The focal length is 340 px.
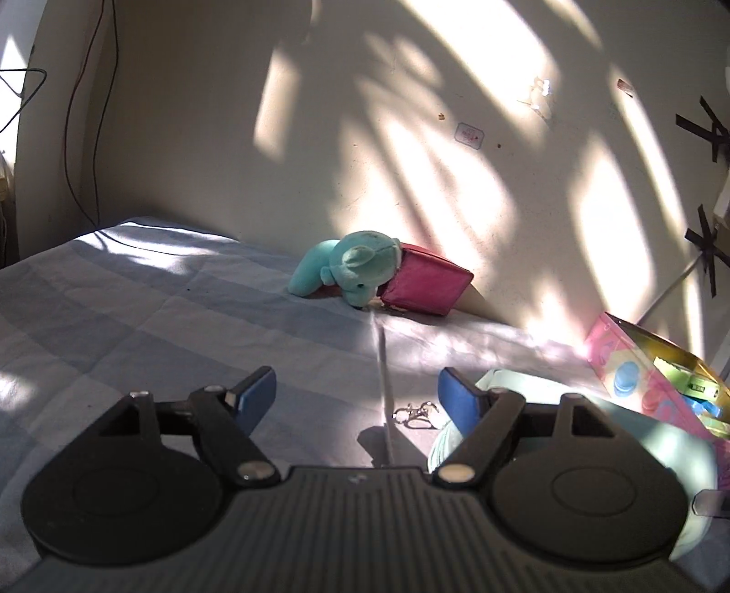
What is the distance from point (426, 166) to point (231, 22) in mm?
324

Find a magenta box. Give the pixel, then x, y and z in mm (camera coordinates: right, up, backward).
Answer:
[424, 285], at (76, 8, -369)

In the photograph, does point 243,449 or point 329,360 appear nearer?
point 243,449

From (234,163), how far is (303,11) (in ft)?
0.722

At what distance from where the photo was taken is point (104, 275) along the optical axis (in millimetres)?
261

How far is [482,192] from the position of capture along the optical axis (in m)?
0.383

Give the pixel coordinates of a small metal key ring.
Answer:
(413, 414)

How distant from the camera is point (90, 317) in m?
0.207

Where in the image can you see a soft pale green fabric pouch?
(680, 456)

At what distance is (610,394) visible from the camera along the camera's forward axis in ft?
1.068

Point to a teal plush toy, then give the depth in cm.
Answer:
[351, 269], 31.3 cm

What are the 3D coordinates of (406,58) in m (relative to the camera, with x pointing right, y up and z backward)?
(0.060, 0.273, -0.325)

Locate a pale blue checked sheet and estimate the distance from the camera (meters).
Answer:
(137, 310), 0.236 meters

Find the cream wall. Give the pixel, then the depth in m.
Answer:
(205,114), 0.371 m

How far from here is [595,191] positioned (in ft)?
1.174

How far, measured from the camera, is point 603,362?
1.198 feet

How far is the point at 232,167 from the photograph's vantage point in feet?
1.314

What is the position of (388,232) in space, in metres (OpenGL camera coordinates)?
(0.041, 0.076, -0.418)

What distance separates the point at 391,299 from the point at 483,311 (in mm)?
159

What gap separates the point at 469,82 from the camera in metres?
0.328

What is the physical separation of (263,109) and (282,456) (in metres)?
0.380

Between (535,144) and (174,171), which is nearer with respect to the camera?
(535,144)

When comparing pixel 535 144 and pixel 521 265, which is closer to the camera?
pixel 535 144
